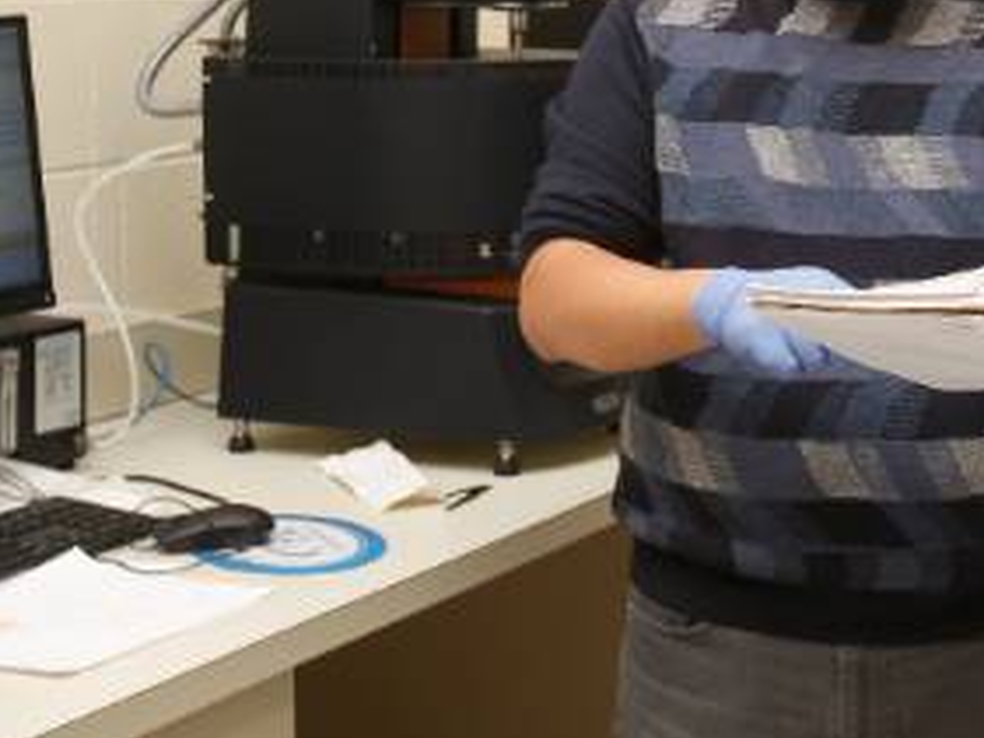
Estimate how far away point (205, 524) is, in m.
1.882
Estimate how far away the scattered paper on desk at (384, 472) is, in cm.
208.4
